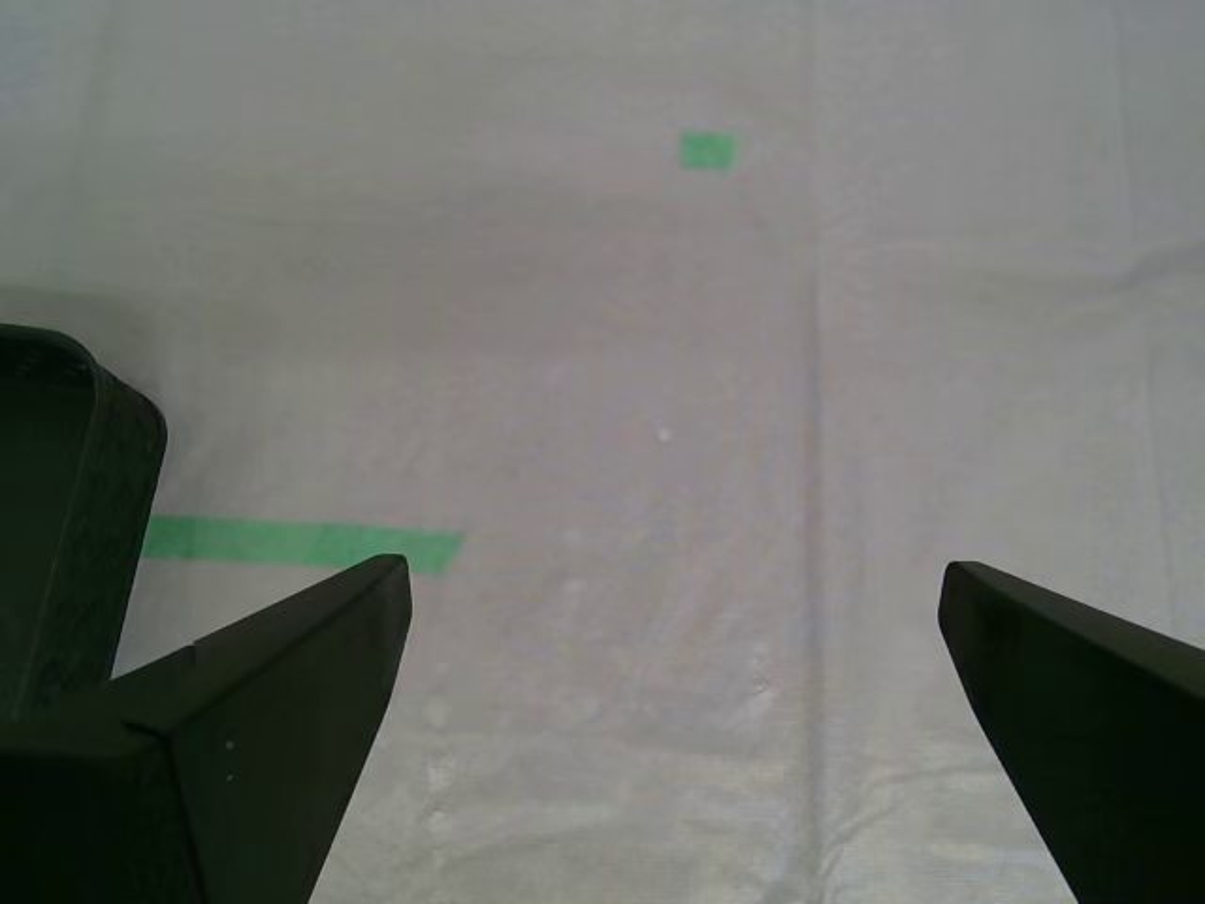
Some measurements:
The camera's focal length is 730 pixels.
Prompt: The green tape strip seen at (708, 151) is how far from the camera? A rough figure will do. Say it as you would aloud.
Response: thirty-seven centimetres

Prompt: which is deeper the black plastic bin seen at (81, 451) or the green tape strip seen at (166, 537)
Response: the green tape strip

